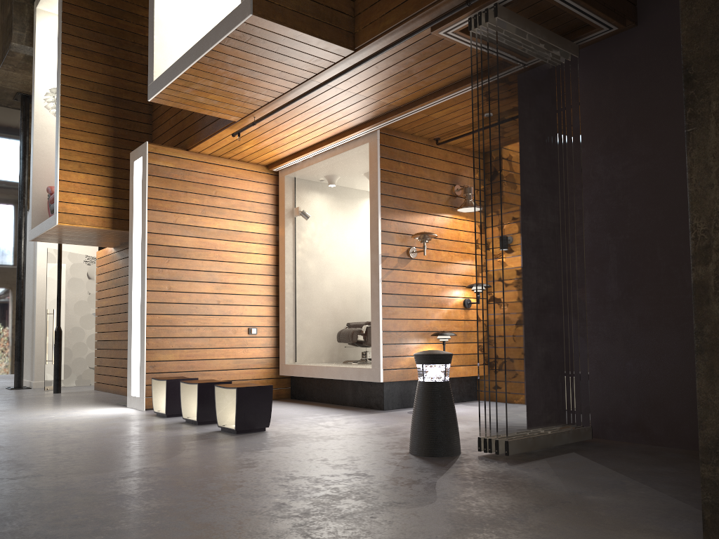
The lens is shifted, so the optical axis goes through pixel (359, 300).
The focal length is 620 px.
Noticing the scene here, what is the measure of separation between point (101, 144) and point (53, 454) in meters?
4.97

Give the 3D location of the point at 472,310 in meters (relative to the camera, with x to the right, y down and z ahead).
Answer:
(1.36, 0.12, 7.48)

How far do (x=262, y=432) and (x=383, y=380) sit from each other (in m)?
1.70

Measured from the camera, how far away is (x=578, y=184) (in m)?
4.63

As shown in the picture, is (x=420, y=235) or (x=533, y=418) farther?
(x=420, y=235)

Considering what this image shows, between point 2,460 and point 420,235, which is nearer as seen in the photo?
point 2,460

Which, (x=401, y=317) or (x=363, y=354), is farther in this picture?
(x=363, y=354)

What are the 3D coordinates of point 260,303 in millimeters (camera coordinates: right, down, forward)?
(-1268, 38, 7994)

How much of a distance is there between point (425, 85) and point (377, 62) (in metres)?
0.65

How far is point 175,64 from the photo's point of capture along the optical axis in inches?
213

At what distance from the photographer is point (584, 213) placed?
16.0ft

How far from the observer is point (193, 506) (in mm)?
2917

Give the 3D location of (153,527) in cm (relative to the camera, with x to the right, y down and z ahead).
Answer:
(-86, 95, 259)

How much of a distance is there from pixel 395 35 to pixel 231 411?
11.1 feet

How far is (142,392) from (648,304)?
529cm

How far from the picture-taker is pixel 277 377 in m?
8.12

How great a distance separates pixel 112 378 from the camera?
9.40m

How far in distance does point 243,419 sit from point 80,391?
590 cm

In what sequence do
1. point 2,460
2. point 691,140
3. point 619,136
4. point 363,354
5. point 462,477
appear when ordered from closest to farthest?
point 691,140 < point 462,477 < point 2,460 < point 619,136 < point 363,354

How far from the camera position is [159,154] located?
23.9 feet

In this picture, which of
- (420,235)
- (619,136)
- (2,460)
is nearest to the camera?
(2,460)

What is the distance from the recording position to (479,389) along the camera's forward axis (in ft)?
13.6

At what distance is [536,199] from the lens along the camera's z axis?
4291 mm
